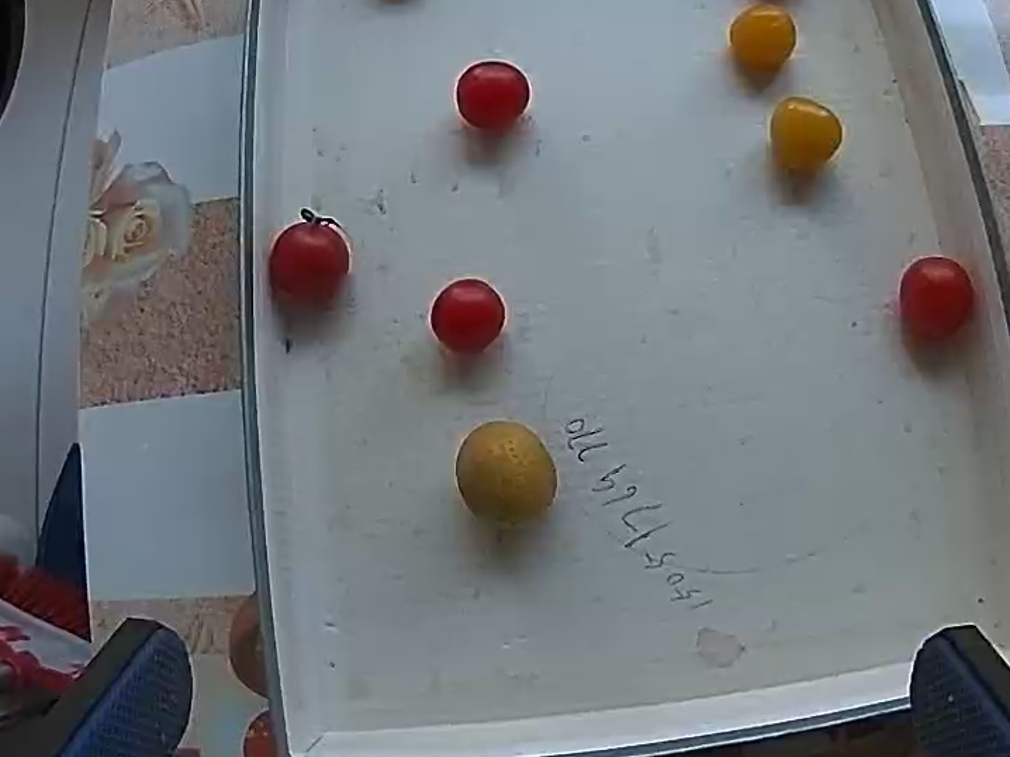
> Not the pixel distance, the real one: how far is the dull yellow fruit at (502,467) from the white tray at (705,346) (cm)?
about 7.1 cm
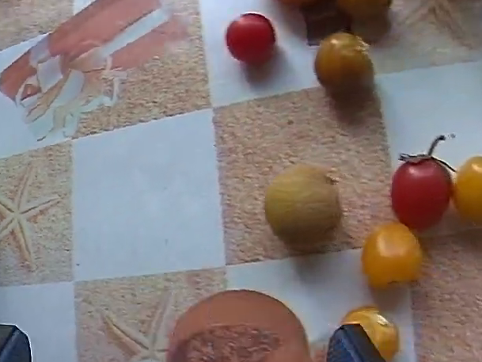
> Not the pixel distance, the real one: how far is the red cherry tomato at (248,39) from the dull yellow fruit at (301,200) (cm)?
about 6.9 cm
